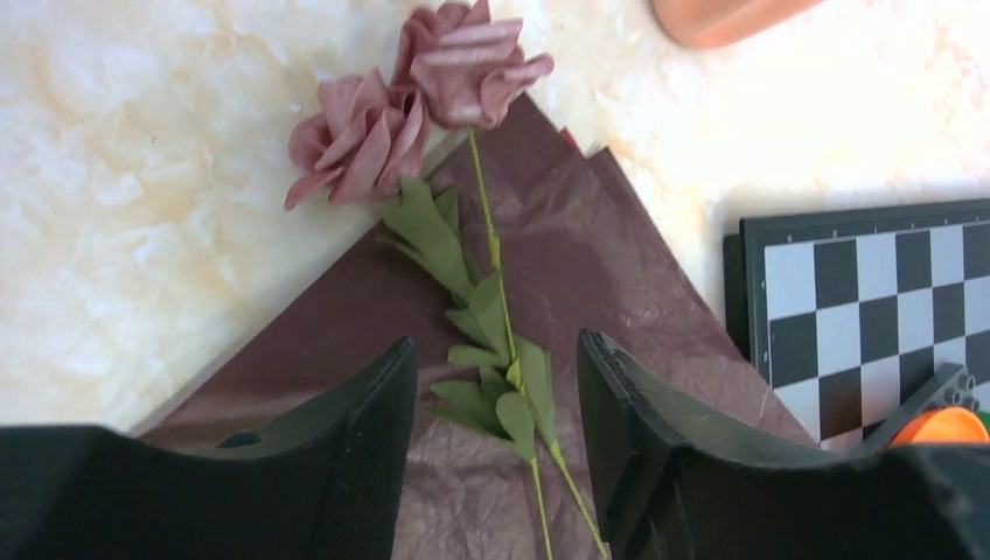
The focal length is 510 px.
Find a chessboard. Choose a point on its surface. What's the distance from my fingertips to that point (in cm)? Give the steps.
Where the fingertips would meet: pixel (503, 345), depth ≈ 14.9 cm
Chessboard: pixel (857, 285), depth ≈ 27.3 cm
Forward = object depth - fingertip depth = 27.3 - 14.9 = 12.4 cm
Right of the fingertips ≈ 19.4 cm
Down from the fingertips ≈ -1.7 cm
Total distance = √(forward² + right² + down²) = √(12.4² + 19.4² + (-1.7)²) = 23.1 cm
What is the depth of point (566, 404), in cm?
21.8
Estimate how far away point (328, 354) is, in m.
0.174
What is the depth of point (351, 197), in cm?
15.0
